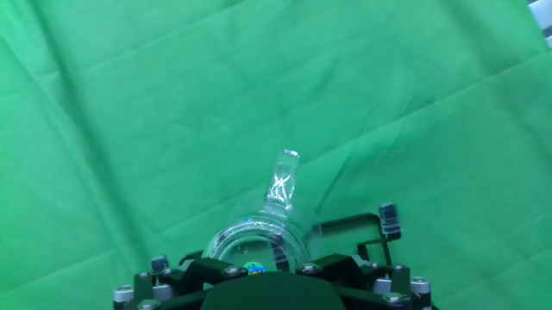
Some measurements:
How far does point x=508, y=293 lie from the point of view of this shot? 15 inches
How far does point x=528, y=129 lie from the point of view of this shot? 16 inches
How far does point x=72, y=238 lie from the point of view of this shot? 15 inches
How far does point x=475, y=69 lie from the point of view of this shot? 16 inches
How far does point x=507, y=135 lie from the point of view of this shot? 16 inches
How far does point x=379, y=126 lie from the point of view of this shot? 16 inches
